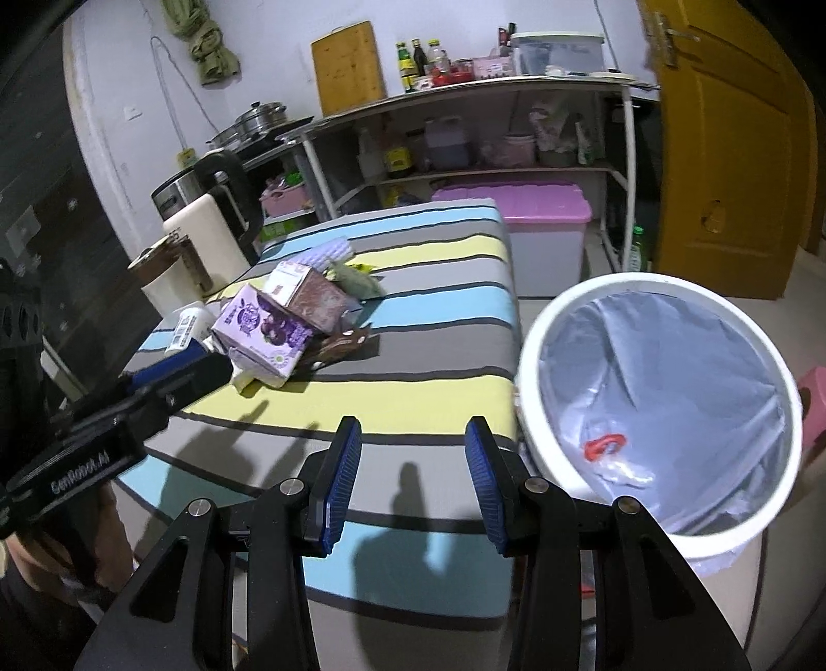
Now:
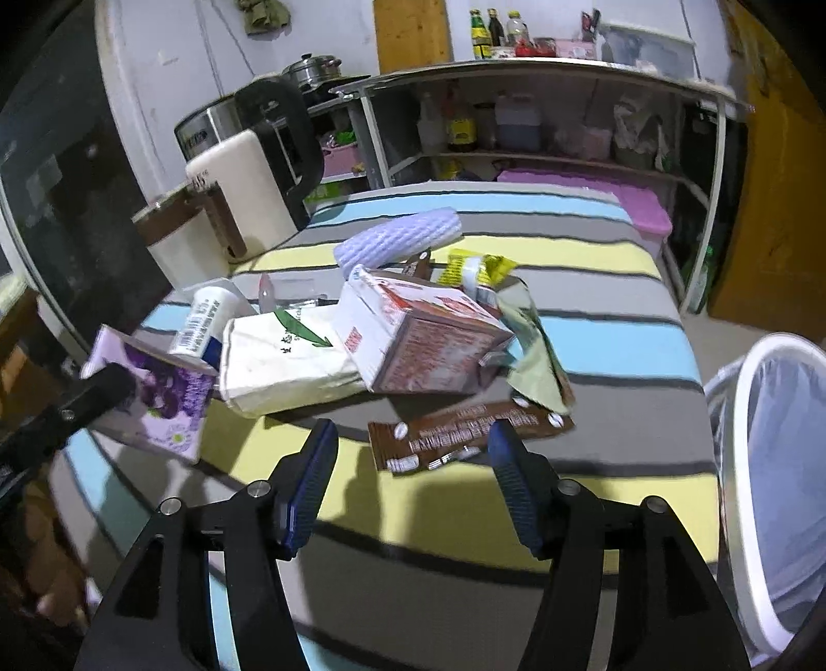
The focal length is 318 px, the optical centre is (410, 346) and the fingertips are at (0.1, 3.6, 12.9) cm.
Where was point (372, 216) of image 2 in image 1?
[301, 249]
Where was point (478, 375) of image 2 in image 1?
[340, 323]
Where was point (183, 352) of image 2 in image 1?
[176, 348]
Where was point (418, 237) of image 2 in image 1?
[320, 261]
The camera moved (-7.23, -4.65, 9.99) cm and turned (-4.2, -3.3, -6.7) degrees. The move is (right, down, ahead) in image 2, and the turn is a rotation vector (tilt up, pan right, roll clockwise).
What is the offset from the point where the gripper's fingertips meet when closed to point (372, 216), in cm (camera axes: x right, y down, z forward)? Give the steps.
Match in image 1: (301, 249)
Lens distortion: too large to triangulate
Depth ≈ 32.0 cm
Right of the camera ≈ -4.0 cm
Down from the camera ≈ -14.0 cm
Offset = (right, down, depth) − fingertips = (-4.0, -14.0, 32.0) − (0.1, 3.6, 12.9) = (-4.1, -17.6, 19.1) cm
Between the fingers? no
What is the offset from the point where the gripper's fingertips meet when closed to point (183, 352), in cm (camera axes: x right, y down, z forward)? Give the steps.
Match in image 1: (176, 348)
Lens distortion: too large to triangulate
Depth ≈ 16.0 cm
Right of the camera ≈ -14.1 cm
Down from the camera ≈ 0.4 cm
Offset = (right, down, depth) − fingertips = (-14.1, 0.4, 16.0) − (0.1, 3.6, 12.9) = (-14.2, -3.2, 3.1) cm
Between the fingers? no
